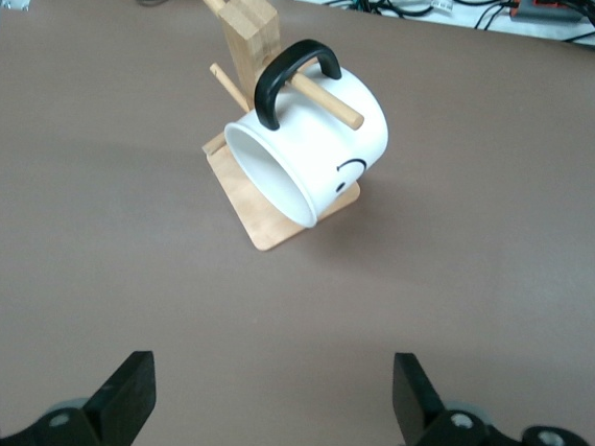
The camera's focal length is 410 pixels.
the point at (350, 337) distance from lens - 53 centimetres.
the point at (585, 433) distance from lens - 50 centimetres.
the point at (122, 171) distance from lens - 57 centimetres.
